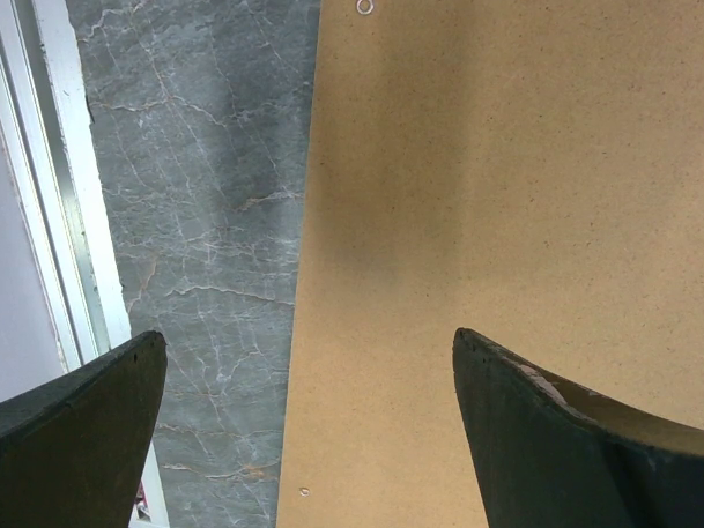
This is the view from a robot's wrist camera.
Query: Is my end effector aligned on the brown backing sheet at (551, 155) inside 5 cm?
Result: no
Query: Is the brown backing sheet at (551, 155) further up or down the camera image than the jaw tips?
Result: up
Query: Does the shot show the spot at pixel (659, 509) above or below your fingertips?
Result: below
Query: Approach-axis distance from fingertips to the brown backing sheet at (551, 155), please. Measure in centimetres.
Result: 4.2 cm
